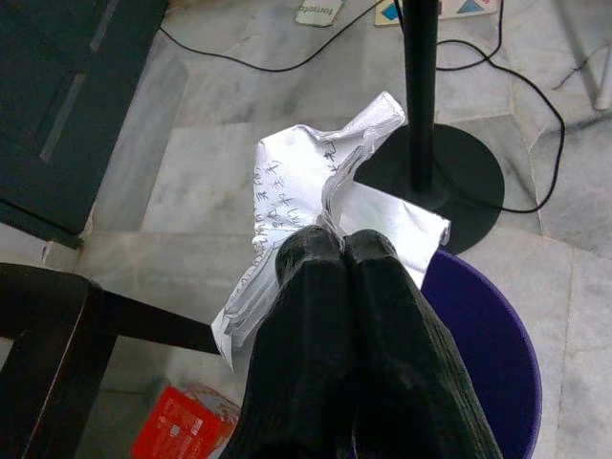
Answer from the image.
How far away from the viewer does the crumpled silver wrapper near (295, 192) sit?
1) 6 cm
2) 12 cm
2)
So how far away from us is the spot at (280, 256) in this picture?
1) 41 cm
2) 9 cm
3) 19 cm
2)
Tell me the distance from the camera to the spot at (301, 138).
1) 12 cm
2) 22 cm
1)
